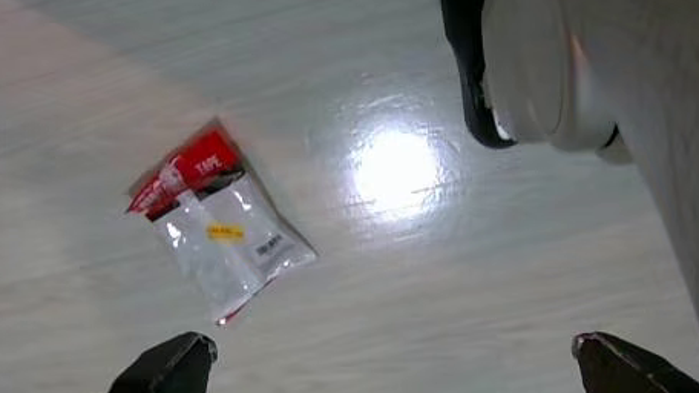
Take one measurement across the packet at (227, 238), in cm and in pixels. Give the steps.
Physical size ≈ 15.9 cm
Edge pixels: (166, 155), (264, 287)
Size in the image = sqrt((264 - 166)^2 + (287 - 155)^2) = 164 px
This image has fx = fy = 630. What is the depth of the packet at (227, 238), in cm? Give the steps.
Distance = focal length * physical size / size in the image = 630 * 15.9 / 164 = 61.1 cm
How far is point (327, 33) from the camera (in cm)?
51.6
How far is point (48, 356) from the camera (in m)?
0.686
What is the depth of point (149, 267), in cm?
63.0
